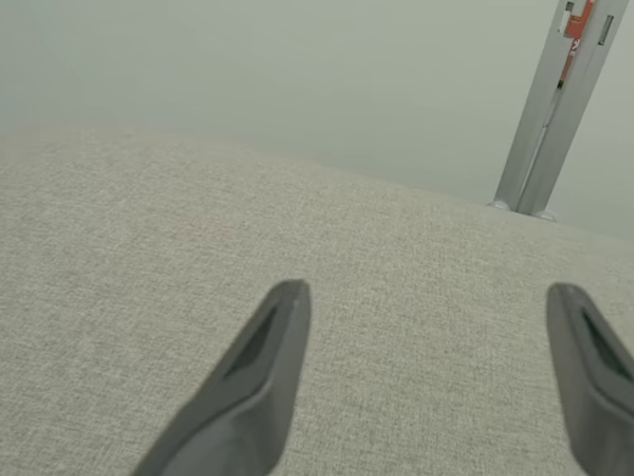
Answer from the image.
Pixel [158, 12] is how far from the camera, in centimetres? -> The depth is 76.0cm.
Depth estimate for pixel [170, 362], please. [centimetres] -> It's 26.3cm away.
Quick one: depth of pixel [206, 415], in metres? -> Roughly 0.077m.
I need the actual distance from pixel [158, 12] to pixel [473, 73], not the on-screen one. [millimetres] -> It's about 386mm.
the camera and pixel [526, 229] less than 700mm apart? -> yes
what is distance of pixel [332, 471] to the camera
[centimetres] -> Estimated at 22.2cm.
